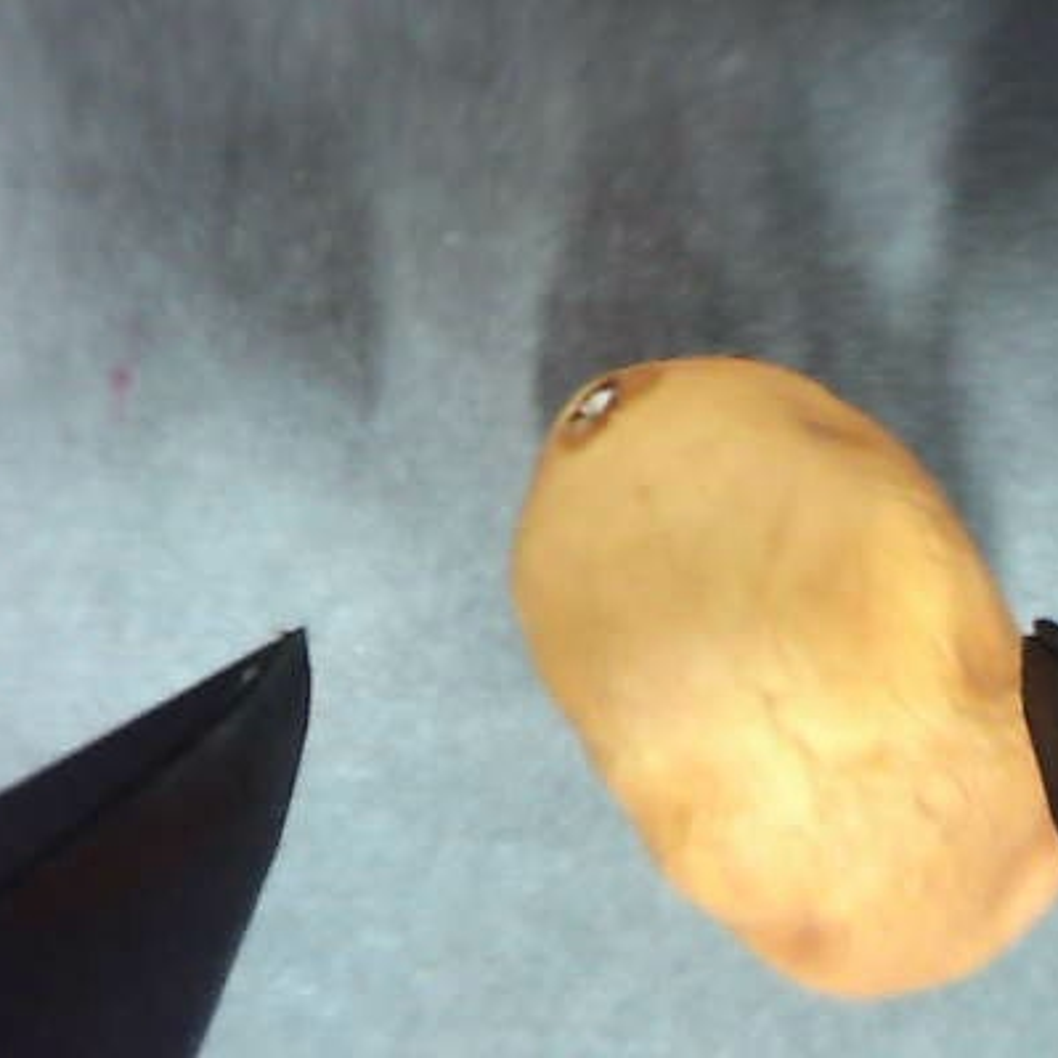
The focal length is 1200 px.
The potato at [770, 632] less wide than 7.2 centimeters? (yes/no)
Yes
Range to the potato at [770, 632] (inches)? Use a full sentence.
From the viewpoint of this photo, the potato at [770, 632] is 5.1 inches away.
